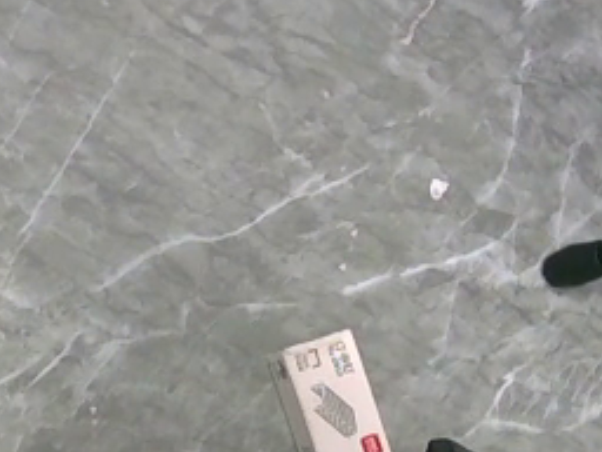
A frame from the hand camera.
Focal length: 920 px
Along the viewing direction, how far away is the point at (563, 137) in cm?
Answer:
45.6
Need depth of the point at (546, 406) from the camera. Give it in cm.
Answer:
41.2
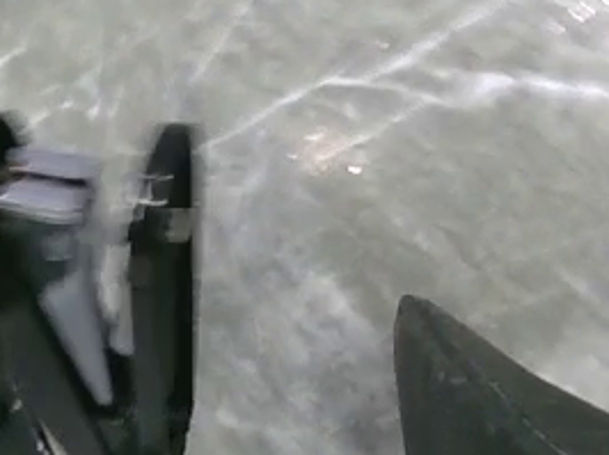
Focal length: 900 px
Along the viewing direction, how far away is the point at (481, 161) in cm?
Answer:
33.4
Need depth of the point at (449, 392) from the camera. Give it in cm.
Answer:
10.9
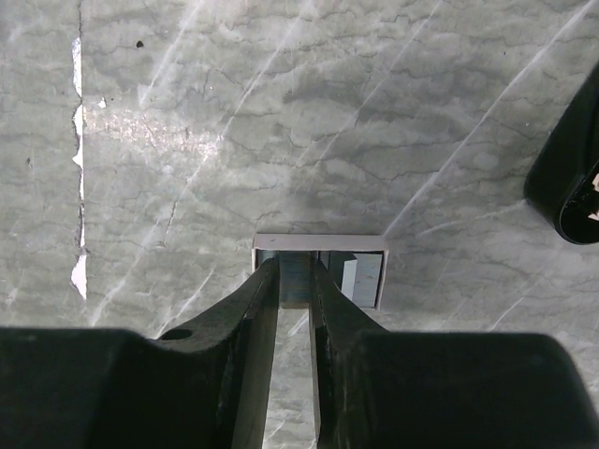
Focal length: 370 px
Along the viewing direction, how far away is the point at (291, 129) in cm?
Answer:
13.7
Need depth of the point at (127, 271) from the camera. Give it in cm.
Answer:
16.2
